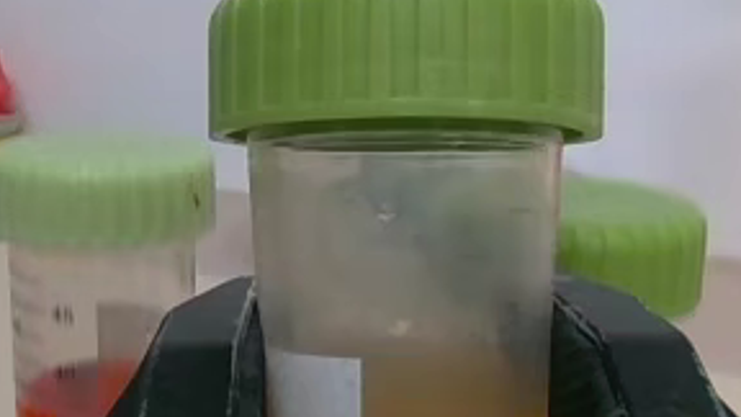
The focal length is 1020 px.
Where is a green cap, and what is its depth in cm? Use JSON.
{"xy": [346, 42], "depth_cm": 7.5}
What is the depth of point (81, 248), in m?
0.143
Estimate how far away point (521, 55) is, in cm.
7.6
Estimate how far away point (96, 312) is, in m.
0.147
